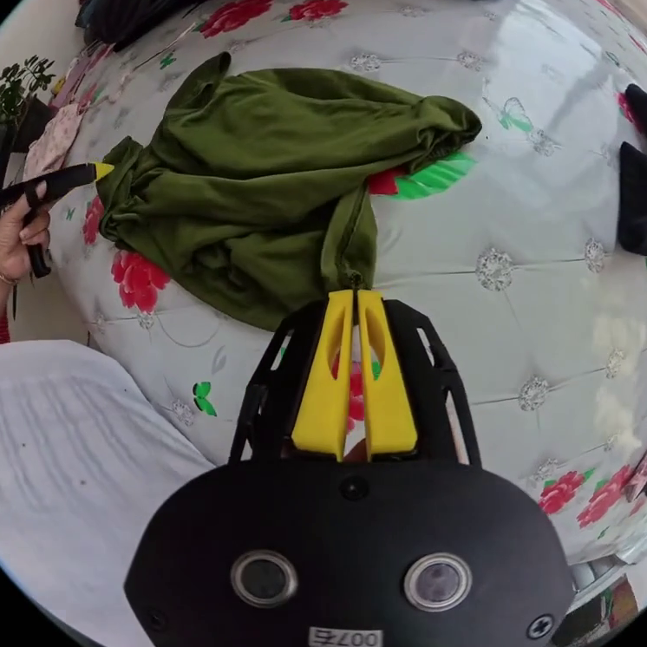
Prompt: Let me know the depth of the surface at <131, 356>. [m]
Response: 0.302

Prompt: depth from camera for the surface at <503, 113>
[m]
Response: 0.152

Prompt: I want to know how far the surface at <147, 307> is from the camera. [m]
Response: 0.284

